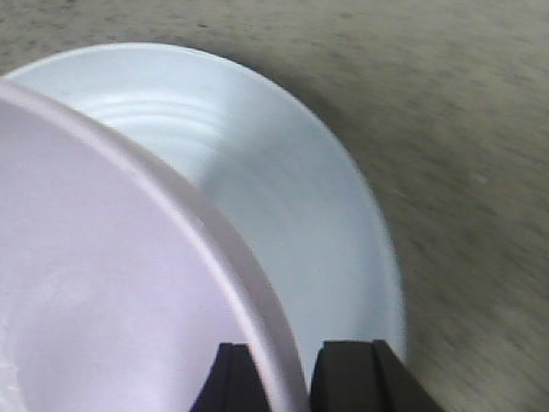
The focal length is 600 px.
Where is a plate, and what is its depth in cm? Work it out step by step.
Location: (278, 187)
Edges: (110, 44), (406, 344)
Span in the image = √((406 − 110)² + (344 − 44)²) = 421 px
Real span ≈ 17.1 cm
Distance = focal length × real span / span in the image = 600 × 17.1 / 421 = 24.4 cm
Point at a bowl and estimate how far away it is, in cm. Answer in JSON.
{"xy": [60, 343], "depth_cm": 15.4}
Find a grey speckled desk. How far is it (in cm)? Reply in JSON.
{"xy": [519, 139], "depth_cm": 24.8}
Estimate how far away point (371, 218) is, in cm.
22.5
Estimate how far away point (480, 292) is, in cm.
23.3
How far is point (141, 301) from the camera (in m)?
0.145
